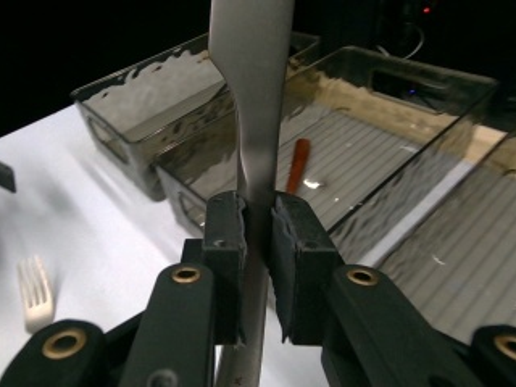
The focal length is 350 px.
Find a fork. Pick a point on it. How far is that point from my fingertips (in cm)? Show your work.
Where the fingertips would meet: at (246, 214), depth ~ 11.2 cm
Fork: at (34, 286), depth ~ 30.4 cm
Ahead = object depth - fingertip depth = 30.4 - 11.2 = 19.2 cm
Right of the fingertips ~ -16.9 cm
Down from the fingertips ~ 7.4 cm
Total distance = sqrt(ahead**2 + right**2 + down**2) = sqrt(19.2**2 + (-16.9)**2 + 7.4**2) = 26.6 cm
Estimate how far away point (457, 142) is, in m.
0.293
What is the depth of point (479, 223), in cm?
28.0
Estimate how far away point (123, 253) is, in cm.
31.8
